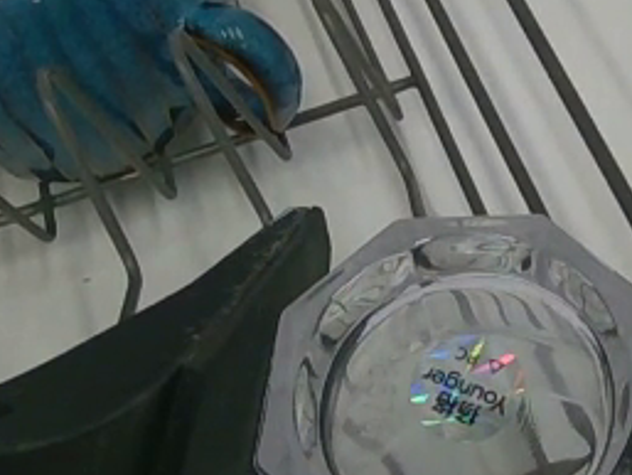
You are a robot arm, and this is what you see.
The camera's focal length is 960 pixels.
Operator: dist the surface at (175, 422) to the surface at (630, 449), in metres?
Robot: 0.055 m
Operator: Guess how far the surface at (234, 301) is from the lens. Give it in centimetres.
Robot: 10.8 cm
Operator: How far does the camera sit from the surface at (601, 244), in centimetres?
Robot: 25.2 cm
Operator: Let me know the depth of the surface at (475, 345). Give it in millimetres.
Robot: 117 mm
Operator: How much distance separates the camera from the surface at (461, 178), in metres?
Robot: 0.266 m
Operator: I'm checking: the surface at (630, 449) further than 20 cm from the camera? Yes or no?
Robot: no
